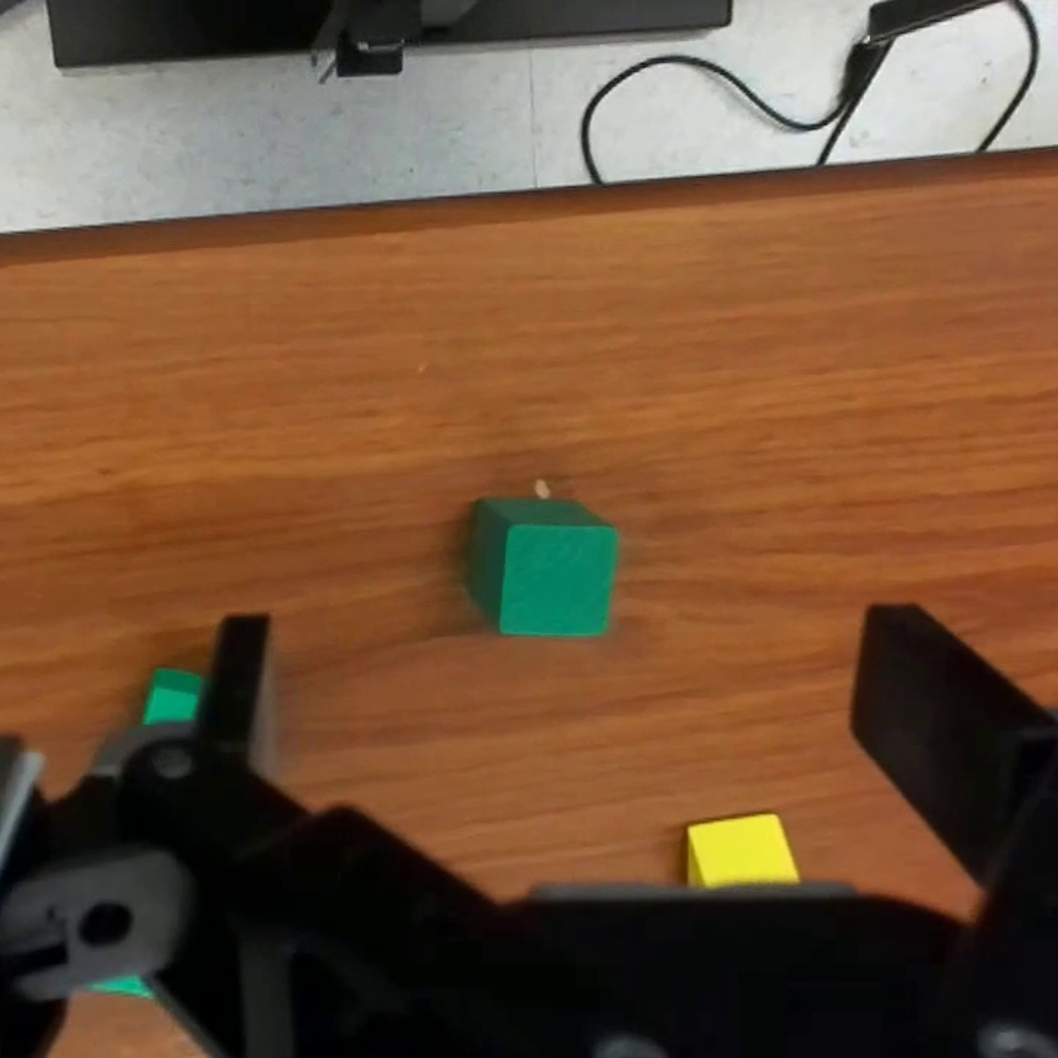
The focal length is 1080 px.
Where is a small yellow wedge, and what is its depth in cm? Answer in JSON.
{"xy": [741, 853], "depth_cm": 33.2}
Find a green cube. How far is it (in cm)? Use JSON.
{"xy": [559, 579], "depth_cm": 27.4}
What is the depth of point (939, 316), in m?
0.30
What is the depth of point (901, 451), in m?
0.31
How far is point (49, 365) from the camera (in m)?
0.27
